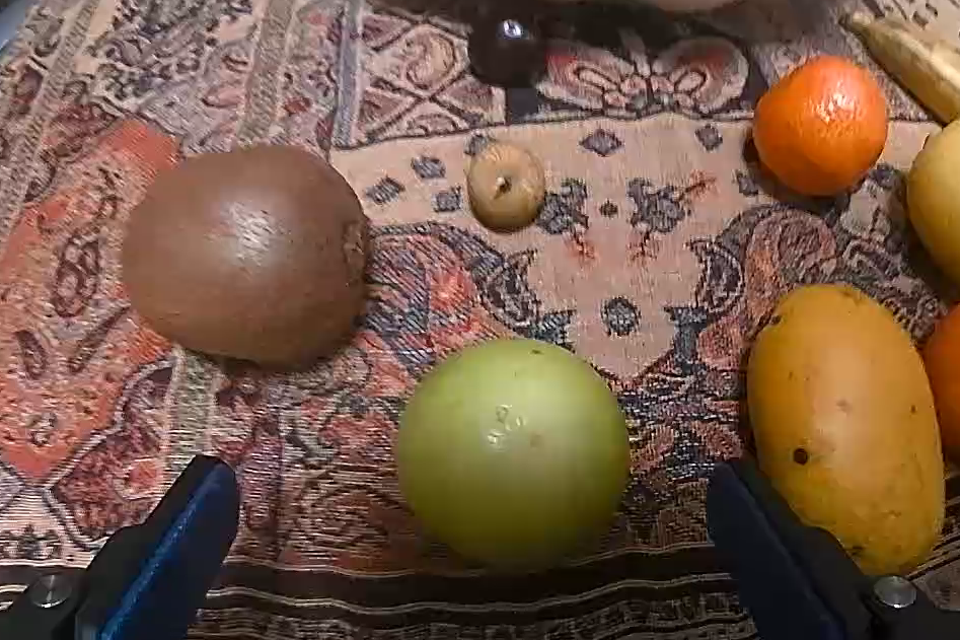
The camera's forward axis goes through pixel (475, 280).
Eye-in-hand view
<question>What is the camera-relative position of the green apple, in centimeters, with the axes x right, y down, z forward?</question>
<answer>(0.7, 2.9, 10.9)</answer>
